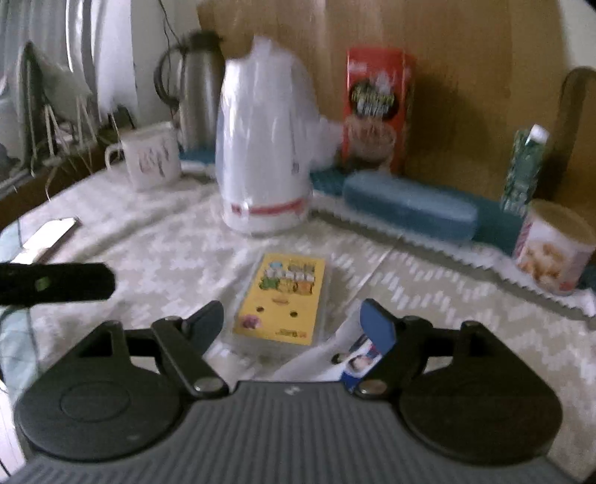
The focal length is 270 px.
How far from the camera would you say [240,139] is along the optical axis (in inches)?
8.16

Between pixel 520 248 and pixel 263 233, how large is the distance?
22.4 cm

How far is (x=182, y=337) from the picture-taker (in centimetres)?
7.7

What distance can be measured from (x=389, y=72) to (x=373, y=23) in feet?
0.45

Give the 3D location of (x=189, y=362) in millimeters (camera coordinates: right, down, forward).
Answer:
(-27, 32, 65)

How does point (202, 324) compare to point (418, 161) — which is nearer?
point (202, 324)

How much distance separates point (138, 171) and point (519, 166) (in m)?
0.50

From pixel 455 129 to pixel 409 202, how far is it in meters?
0.22

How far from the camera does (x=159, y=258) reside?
0.22m

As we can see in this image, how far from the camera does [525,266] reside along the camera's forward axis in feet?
0.55

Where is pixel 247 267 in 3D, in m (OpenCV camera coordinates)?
(-0.032, 0.020, 0.200)

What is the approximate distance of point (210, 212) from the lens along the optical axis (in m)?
0.27

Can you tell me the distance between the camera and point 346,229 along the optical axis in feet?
0.78

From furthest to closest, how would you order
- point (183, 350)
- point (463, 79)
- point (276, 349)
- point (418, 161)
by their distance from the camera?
point (418, 161) > point (463, 79) > point (276, 349) > point (183, 350)

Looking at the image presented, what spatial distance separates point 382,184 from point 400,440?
24.2 centimetres

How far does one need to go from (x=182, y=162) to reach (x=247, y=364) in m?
0.38

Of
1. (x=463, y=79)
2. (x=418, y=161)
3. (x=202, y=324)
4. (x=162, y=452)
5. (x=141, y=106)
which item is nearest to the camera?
(x=162, y=452)

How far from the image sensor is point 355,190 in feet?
0.83

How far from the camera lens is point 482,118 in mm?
306

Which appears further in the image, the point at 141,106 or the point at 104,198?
the point at 141,106

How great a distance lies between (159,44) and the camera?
0.52 metres

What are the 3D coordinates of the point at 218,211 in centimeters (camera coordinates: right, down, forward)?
(-7.4, -2.9, 27.1)

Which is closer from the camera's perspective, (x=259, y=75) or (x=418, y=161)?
(x=259, y=75)
